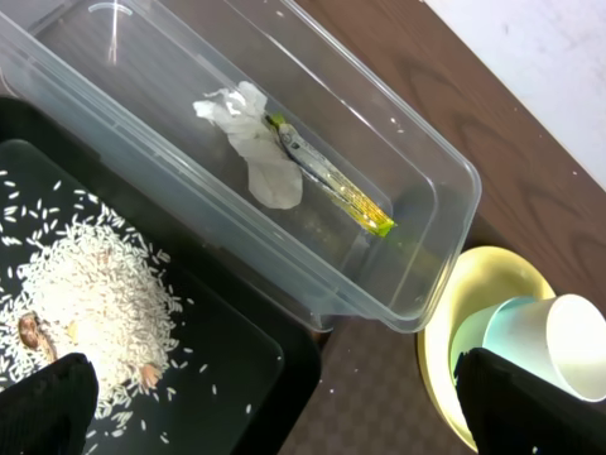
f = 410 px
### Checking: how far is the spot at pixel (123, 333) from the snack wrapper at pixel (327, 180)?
179 millimetres

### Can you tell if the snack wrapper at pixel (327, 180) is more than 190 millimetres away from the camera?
yep

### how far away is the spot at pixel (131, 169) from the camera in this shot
246 millimetres

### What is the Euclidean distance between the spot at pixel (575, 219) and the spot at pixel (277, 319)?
408 millimetres

